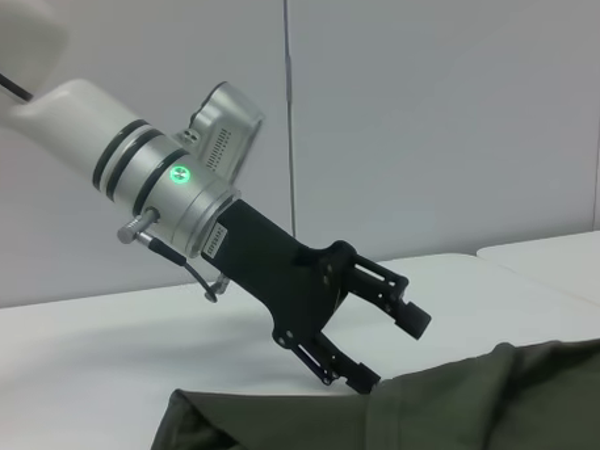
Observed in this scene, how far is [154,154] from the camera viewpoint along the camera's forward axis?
1.736ft

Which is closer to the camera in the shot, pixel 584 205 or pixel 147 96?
pixel 147 96

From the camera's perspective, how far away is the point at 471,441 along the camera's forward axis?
48.3 cm

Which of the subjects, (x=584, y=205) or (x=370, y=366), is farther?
(x=584, y=205)

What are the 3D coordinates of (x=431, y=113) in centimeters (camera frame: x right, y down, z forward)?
(14.7, -12.5, 90.7)

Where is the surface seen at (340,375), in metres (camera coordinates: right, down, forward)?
(0.029, 0.107, 0.561)

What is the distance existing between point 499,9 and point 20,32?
0.57 meters

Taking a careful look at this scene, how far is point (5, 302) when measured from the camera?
30.96 inches

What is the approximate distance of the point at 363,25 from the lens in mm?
853

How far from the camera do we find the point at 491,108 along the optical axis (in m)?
0.93

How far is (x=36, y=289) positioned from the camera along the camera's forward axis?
31.31 inches

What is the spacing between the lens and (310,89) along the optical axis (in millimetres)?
850

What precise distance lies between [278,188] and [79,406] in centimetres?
37.4

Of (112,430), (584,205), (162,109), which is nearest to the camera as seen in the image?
(112,430)

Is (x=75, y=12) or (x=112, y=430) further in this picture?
(x=75, y=12)

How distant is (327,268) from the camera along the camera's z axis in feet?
1.74

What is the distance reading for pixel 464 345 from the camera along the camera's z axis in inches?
25.49

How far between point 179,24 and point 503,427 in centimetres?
49.7

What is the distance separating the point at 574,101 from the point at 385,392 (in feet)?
1.86

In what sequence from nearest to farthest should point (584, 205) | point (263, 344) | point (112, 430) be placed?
point (112, 430), point (263, 344), point (584, 205)

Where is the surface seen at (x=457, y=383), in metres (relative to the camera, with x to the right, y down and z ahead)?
(0.110, 0.112, 0.559)

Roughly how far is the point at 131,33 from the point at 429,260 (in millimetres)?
409

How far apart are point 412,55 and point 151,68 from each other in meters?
0.29
